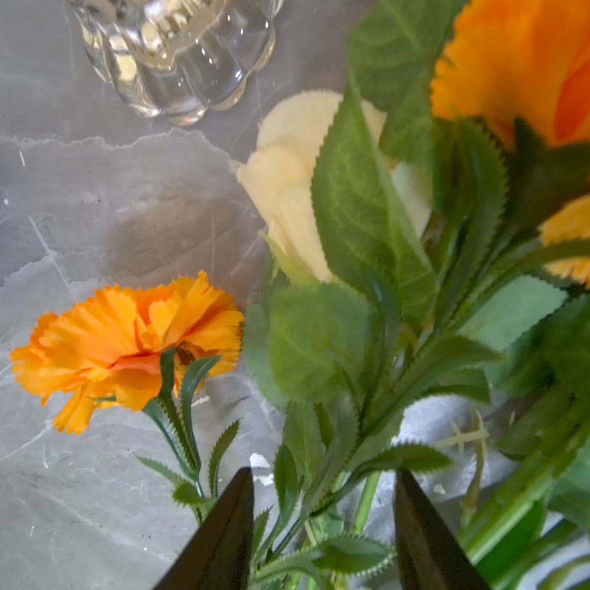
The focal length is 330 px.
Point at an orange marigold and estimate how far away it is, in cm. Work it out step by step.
Pixel: (92, 351)
Endpoints: (104, 288), (152, 397)
Size in the image = √((152 - 104)² + (397 - 288)²) = 119 px
True size ≈ 3.9 cm
Distance = focal length · true size / size in the image = 330 · 3.9 / 119 = 10.8 cm
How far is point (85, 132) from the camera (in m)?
0.164
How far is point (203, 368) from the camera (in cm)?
13.2
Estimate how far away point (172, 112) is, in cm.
14.8
